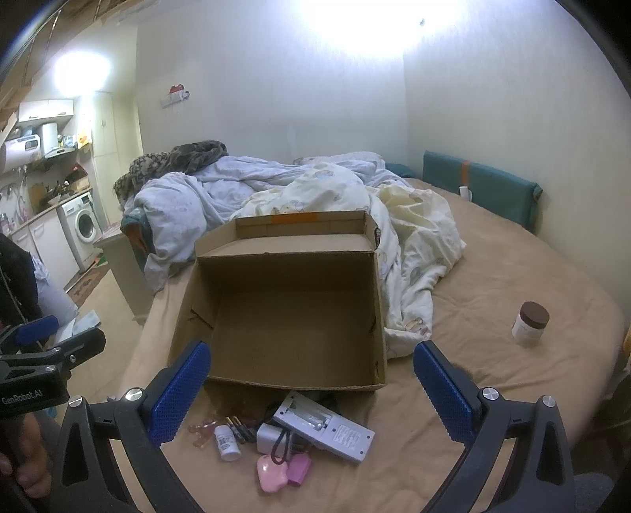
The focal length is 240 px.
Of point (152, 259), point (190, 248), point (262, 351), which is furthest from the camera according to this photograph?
point (190, 248)

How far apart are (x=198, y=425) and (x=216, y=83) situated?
1.916 metres

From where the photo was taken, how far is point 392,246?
491 millimetres

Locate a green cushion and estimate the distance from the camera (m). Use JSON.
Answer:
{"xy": [476, 190], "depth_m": 1.012}

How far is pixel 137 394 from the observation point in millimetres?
61

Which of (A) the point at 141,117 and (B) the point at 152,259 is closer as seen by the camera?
(B) the point at 152,259

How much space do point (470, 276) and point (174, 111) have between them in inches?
78.80

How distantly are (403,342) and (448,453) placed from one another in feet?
0.605

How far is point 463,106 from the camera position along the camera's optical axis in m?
0.949

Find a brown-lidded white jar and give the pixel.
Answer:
[528,323]

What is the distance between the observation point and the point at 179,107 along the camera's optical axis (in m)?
1.259

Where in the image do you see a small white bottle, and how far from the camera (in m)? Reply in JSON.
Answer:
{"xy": [227, 438], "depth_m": 0.240}

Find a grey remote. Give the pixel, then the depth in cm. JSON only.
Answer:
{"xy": [325, 428], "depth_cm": 24.3}

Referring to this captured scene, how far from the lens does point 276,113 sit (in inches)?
56.60

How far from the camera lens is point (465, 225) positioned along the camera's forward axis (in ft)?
2.615

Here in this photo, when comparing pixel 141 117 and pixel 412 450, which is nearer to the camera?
pixel 412 450

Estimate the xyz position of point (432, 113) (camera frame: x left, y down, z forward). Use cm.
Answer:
(-80.8, -109.7, 124.7)

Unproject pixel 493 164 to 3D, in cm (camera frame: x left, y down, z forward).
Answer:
(-92.9, -56.4, 90.8)

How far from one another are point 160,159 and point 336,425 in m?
1.285

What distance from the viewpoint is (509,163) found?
31.39 inches

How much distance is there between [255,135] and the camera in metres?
1.503

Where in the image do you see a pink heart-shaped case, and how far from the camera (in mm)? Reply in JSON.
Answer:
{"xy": [272, 473], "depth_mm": 204}
